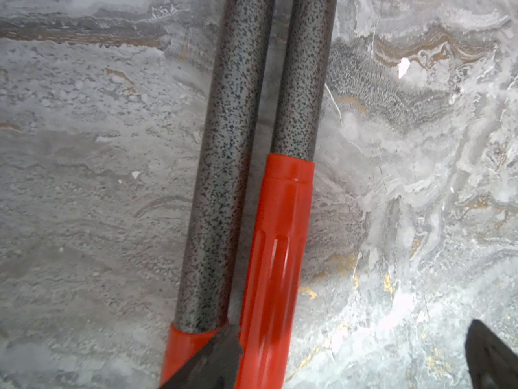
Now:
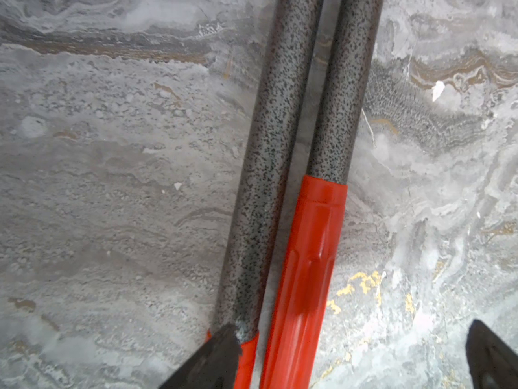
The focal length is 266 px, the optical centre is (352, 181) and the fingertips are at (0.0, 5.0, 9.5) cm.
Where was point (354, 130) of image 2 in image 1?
[317, 106]
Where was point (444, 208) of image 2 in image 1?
[417, 185]
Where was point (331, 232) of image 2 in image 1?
[299, 210]
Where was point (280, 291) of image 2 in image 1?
[248, 276]
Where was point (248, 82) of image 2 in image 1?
[207, 64]
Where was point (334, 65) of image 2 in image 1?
[292, 39]
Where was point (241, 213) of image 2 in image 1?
[200, 194]
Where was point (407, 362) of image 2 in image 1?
[389, 345]
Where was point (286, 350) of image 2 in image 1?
[256, 338]
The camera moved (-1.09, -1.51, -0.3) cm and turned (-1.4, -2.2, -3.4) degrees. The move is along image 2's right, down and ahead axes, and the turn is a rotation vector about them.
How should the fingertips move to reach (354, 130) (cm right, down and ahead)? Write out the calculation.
Same point in image 1: (317, 106)
Lens distortion: small
Corrected for the turn = (317, 106) rotated by (1.4, 2.2, 3.4) degrees = (332, 98)
Parallax in y = 98 - 130 = -32 px
Pixels from centre = 98 - 181 = -83 px
Depth = (focal length * move down - pixels from centre * move ahead) / parallax = (266 * (-1.51) - (-83) * (-0.3)) / (-32) = (-401.66 - 24.9) / (-32) = -426.56 / (-32) = 13.3 cm
Right of the camera: about 0.1 cm
Down from the camera: about -2.4 cm
From the fingertips = (right, down, depth) - fingertips = (0.1, -2.4, 13.3) - (0.0, 5.0, 9.5) = (0.1, -7.4, 3.8) cm
Between the fingers? no
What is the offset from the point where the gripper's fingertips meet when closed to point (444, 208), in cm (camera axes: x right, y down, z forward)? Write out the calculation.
Same point in image 1: (417, 185)
Lens distortion: small
Corrected for the turn = (417, 185) rotated by (1.4, 2.2, 3.4) degrees = (428, 183)
Parallax in y = 183 - 208 = -25 px
Pixels from centre = 183 - 181 = 2 px
Depth = (focal length * move down - pixels from centre * move ahead) / parallax = (266 * (-1.51) - 2 * (-0.3)) / (-25) = (-401.66 - (-0.6)) / (-25) = -401.06 / (-25) = 16.0 cm
Right of the camera = (x - centre x) * depth / focal length = (444 - 352) * 16.0 / 266 = 5.5 cm
Down from the camera = (y - centre y) * depth / focal length = (208 - 181) * 16.0 / 266 = 1.6 cm
From the fingertips = (right, down, depth) - fingertips = (5.5, 1.6, 16.0) - (0.0, 5.0, 9.5) = (5.5, -3.4, 6.5) cm
Between the fingers? no
